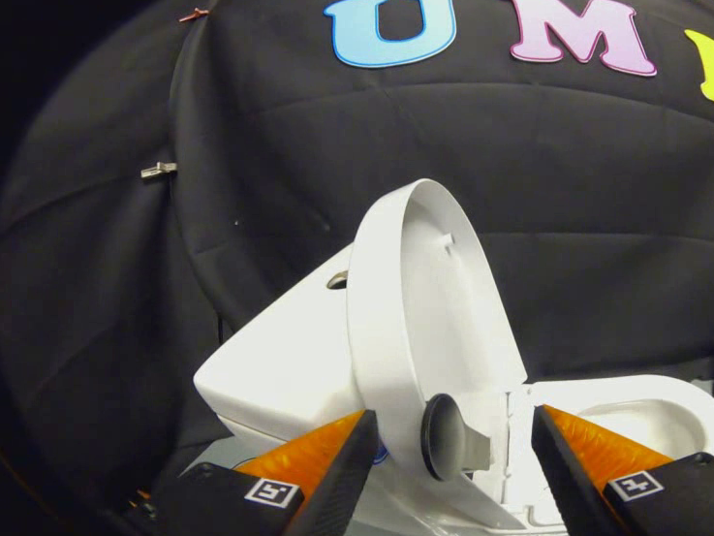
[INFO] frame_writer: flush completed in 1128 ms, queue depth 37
Depth-wise, how much farther is the surface at (213, 199) than the spot at (659, 412)? Round it.
Answer:
0.54 m
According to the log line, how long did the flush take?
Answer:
1128 ms
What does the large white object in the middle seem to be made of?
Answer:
It seems to be made of smooth, hard plastic.
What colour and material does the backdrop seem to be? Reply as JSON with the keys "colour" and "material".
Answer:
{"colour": "black", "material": "fabric"}
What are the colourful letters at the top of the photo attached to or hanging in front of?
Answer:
A black cloth backdrop
